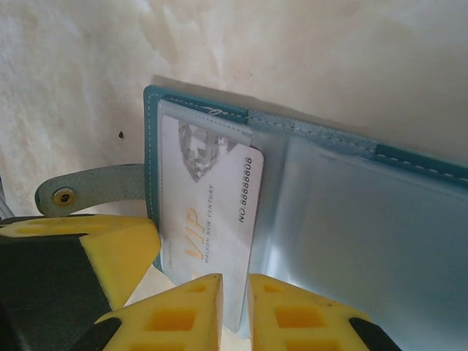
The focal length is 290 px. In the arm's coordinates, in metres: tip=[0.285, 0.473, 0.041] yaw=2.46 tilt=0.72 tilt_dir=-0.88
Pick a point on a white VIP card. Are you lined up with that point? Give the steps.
White VIP card: pixel (210, 175)
Where the gripper would land if lowered vertically: (266, 263)
Gap right in the picture ≈ -0.025 m
Gap up in the picture ≈ 0.030 m
Picture right, in the arm's axes = (cos(yaw), sin(yaw)) = (cos(2.46), sin(2.46)) = (-0.777, 0.630)
Picture up, in the arm's axes = (-sin(yaw), cos(yaw)) = (-0.630, -0.777)
Move = gap right · picture right + gap up · picture up = -0.025 · (-0.777, 0.630) + 0.030 · (-0.630, -0.777) = (0.001, -0.039) m
New position = tip + move = (0.285, 0.473) + (0.001, -0.039) = (0.286, 0.434) m
Distance to move = √(0.001² + (-0.039)²) = 0.039 m
Lined up (within 0.02 m)? 0.039 ≥ 0.02, so no
